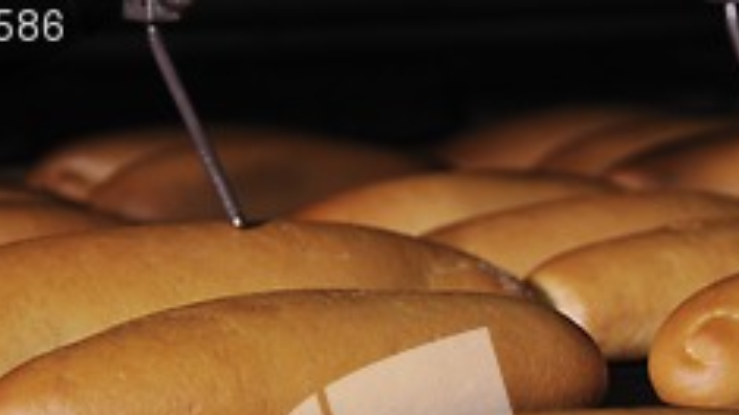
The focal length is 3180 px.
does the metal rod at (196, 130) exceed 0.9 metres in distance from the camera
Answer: yes
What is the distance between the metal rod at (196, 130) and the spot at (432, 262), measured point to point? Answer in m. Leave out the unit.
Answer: 0.12
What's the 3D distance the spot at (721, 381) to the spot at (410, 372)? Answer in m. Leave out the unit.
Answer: 0.16
